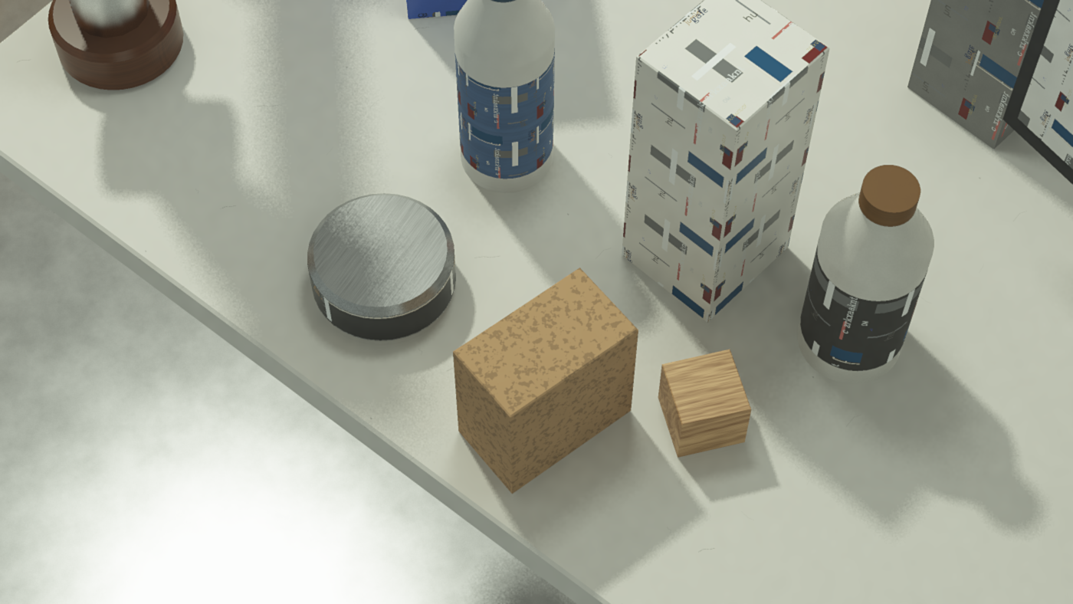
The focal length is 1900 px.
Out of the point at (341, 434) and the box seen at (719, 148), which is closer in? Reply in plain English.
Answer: Of the two, the point at (341, 434) and the box seen at (719, 148), the one nearest the camera is the box seen at (719, 148).
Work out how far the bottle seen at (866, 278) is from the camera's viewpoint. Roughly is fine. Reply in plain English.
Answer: In camera coordinates, the bottle seen at (866, 278) has a depth of 39 inches.
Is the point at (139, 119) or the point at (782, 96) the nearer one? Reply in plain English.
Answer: Of the two, the point at (139, 119) and the point at (782, 96), the one nearest the camera is the point at (782, 96).
